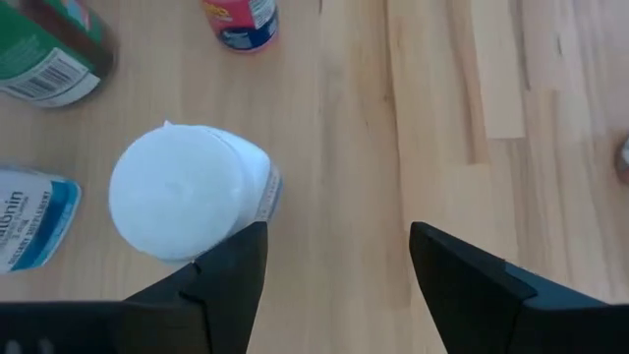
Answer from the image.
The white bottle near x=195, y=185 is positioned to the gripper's left.
